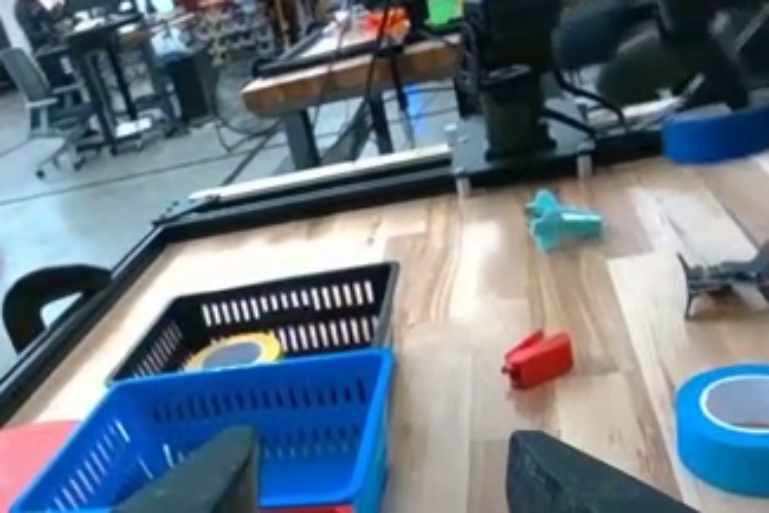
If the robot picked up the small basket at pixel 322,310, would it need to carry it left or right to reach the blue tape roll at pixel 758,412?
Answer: right
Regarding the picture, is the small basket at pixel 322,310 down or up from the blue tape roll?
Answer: up
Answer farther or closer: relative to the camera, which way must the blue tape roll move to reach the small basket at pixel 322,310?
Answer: farther
